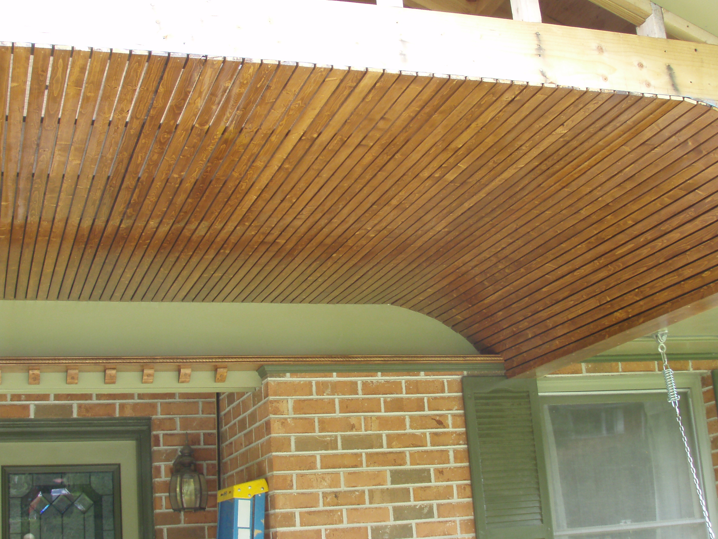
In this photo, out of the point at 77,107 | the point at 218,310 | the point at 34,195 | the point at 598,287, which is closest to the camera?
the point at 77,107

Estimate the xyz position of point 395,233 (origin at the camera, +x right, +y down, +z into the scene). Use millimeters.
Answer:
(146, -147, 3367)

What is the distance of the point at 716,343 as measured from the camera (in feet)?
15.2

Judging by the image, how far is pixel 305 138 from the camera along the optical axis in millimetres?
2453

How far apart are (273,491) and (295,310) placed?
96 centimetres

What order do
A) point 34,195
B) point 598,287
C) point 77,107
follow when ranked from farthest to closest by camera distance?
point 598,287 > point 34,195 > point 77,107

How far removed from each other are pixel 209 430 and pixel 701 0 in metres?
3.34

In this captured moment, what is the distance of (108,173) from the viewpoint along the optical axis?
2599 mm

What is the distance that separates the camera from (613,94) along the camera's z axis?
233 centimetres

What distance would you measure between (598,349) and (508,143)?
149 cm

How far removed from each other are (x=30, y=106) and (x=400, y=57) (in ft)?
3.20

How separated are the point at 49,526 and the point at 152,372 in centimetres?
115

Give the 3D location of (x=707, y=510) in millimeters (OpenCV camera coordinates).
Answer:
(1893, 1306, 4595)

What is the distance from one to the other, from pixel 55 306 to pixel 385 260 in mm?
1647

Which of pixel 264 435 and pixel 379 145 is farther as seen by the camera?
pixel 264 435

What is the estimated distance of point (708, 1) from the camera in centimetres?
250

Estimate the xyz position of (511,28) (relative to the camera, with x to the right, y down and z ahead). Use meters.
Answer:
(0.42, -0.66, 2.28)

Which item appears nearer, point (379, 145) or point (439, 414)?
point (379, 145)

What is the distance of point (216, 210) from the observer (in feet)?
9.74

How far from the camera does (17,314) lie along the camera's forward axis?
3.96 metres

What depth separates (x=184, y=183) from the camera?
8.88 ft

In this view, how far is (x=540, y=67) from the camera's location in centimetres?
226

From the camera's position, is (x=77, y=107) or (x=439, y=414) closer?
(x=77, y=107)
